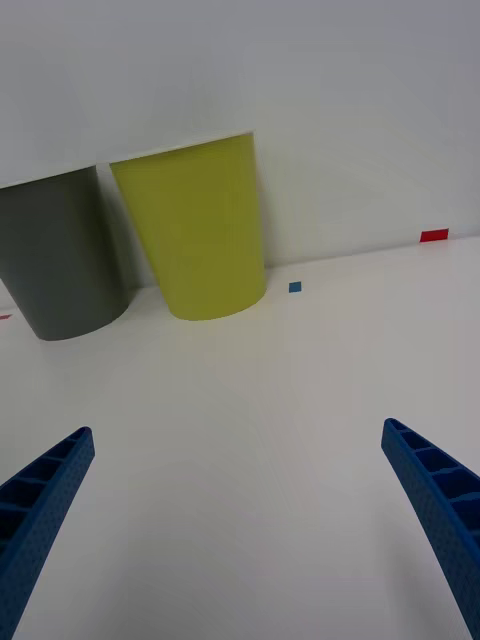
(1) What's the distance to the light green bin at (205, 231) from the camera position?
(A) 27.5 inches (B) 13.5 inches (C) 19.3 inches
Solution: C
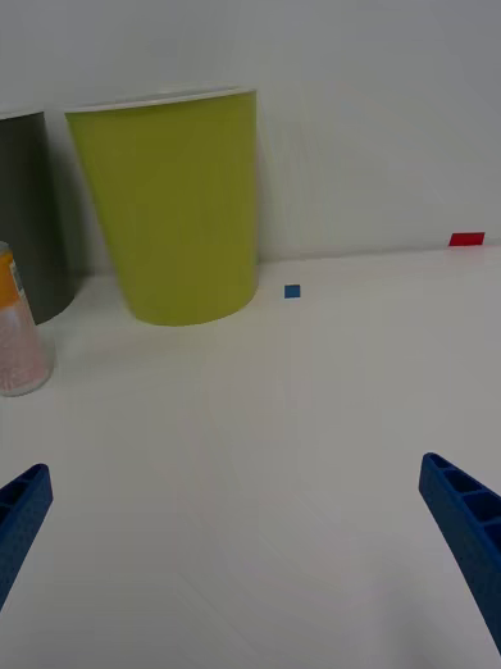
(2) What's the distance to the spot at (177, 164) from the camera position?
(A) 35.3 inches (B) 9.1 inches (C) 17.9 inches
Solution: C
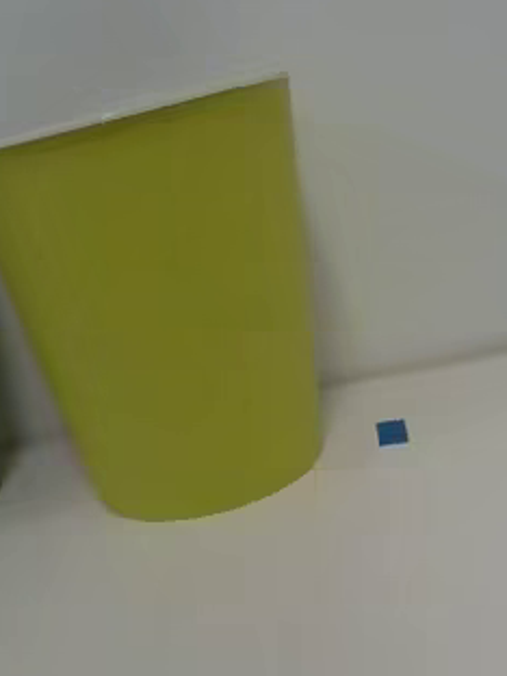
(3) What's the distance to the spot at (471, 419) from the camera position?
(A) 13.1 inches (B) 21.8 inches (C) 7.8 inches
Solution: B
